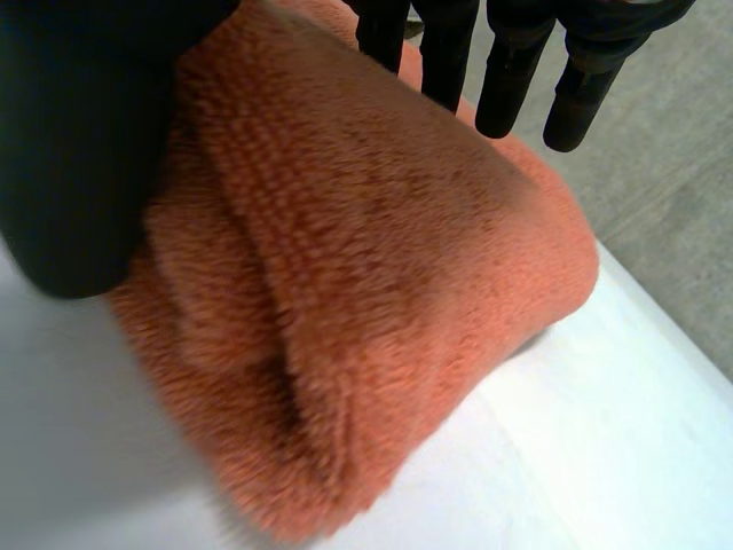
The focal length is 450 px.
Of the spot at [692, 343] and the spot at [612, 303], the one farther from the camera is the spot at [692, 343].
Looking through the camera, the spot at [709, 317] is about 550 mm away.
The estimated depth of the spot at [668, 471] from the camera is 217 mm.
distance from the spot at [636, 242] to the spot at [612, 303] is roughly 266 mm
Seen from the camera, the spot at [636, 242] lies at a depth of 602 mm.
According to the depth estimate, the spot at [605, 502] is 164 mm from the camera.
